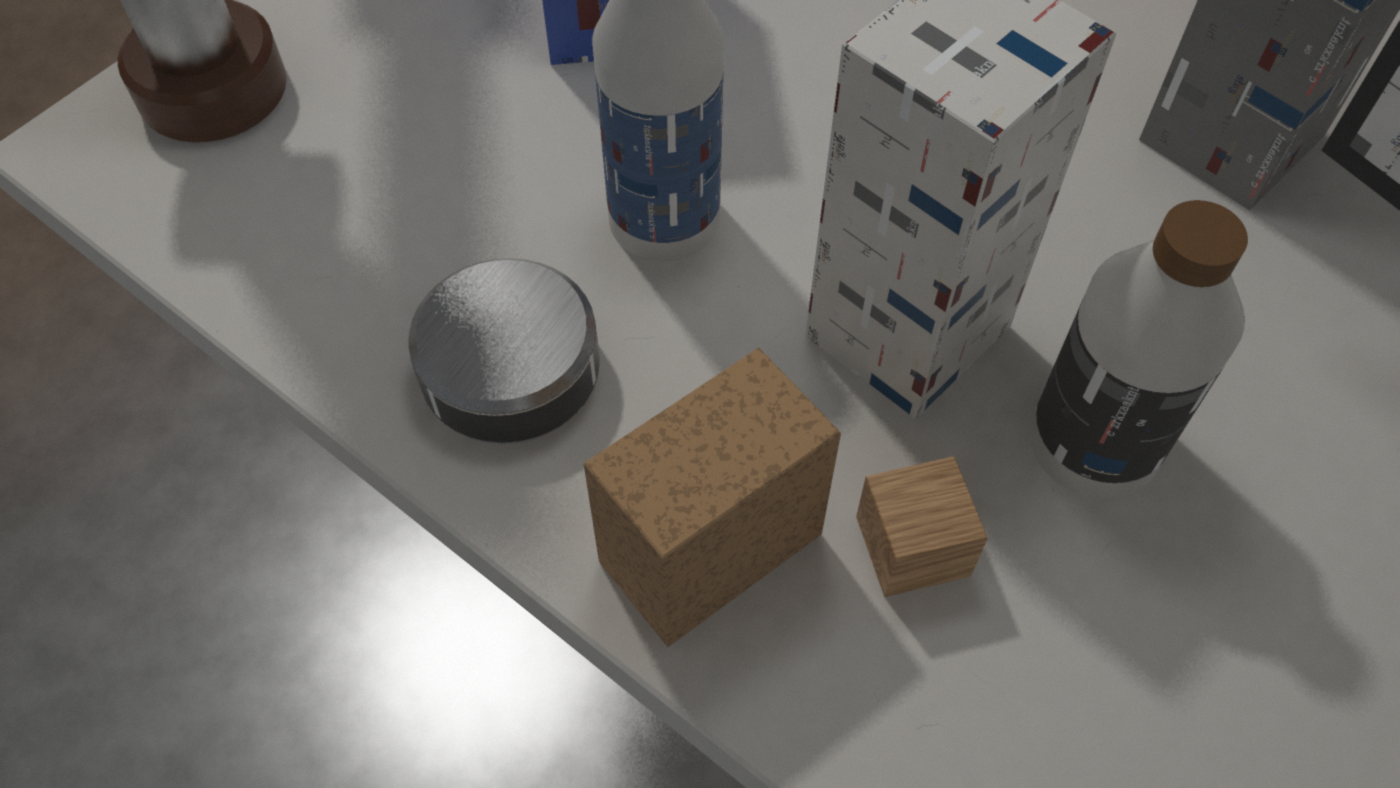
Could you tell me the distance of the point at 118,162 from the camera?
0.683 meters

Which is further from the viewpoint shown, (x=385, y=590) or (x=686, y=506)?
(x=385, y=590)

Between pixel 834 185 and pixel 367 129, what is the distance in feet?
0.964

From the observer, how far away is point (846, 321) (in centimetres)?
58.8

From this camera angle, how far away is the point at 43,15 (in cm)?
195.4

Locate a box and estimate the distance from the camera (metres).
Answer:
[712, 494], 0.479 metres

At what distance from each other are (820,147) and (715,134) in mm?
112

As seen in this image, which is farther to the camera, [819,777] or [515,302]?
[515,302]

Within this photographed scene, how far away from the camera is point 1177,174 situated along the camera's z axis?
2.230ft

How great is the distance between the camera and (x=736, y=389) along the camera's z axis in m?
0.503

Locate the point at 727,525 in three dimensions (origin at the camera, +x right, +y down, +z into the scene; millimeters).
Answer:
(10, 49, 485)

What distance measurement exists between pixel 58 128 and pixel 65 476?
3.193 ft

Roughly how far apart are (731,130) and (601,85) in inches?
5.62

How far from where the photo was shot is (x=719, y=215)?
657 millimetres

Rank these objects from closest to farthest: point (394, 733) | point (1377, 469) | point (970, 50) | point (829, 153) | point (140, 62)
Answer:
1. point (970, 50)
2. point (829, 153)
3. point (1377, 469)
4. point (140, 62)
5. point (394, 733)

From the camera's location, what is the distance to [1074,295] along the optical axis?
639 millimetres

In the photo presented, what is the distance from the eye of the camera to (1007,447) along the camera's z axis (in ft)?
1.948

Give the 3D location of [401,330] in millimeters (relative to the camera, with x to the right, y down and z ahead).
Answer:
(-144, -31, 627)
